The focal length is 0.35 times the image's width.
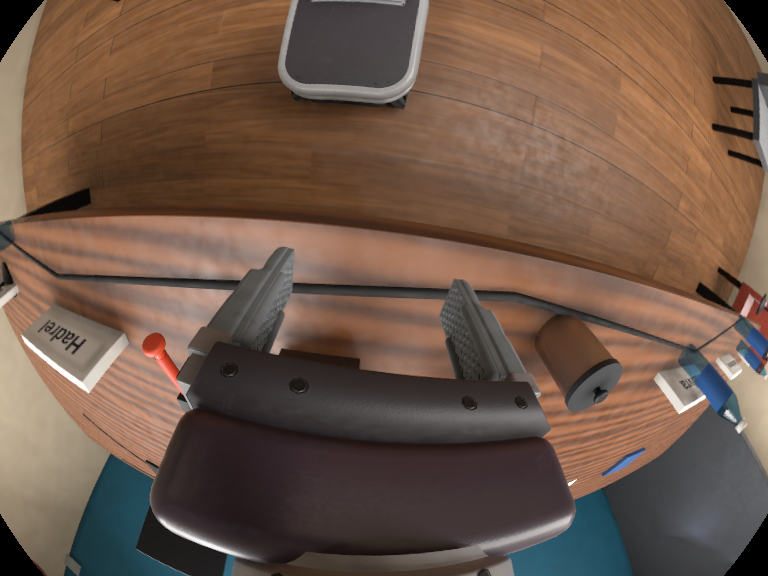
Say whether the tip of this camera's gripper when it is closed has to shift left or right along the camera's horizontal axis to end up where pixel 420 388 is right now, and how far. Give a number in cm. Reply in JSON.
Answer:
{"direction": "right", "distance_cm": 1.6}

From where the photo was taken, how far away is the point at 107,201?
87.1 centimetres

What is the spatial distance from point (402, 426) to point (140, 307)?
431mm

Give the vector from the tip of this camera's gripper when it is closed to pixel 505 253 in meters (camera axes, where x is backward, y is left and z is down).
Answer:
(-0.100, -0.131, -0.033)

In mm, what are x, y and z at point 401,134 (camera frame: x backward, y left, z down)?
(-857, -63, -552)

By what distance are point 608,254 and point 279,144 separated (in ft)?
5.429

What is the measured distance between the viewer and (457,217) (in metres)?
1.013

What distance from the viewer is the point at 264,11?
0.560 meters

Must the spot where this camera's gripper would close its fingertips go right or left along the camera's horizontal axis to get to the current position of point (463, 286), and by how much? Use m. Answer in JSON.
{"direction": "right", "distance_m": 0.051}

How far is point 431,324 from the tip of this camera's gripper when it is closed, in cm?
15.9

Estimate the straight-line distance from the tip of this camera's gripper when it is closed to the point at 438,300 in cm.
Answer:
14.2

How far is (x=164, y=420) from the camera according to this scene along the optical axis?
44.6cm

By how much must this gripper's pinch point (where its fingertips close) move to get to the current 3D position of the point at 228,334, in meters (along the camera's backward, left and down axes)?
(0.079, 0.042, 0.017)

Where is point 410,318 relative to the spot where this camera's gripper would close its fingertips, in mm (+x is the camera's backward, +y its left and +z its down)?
(-137, -36, 35)

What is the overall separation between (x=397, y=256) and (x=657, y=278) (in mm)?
2072

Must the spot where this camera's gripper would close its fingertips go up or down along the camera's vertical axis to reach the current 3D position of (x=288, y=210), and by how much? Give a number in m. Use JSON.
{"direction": "up", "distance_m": 0.080}

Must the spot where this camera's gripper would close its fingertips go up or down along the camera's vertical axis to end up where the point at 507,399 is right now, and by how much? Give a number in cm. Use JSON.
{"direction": "down", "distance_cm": 3.4}

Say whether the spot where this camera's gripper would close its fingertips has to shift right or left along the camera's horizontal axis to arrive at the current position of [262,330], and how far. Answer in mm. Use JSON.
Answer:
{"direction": "left", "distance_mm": 42}

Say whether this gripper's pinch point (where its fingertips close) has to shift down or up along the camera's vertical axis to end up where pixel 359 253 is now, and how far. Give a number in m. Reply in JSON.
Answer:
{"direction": "up", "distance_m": 0.031}

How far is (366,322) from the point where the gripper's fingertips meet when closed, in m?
0.145
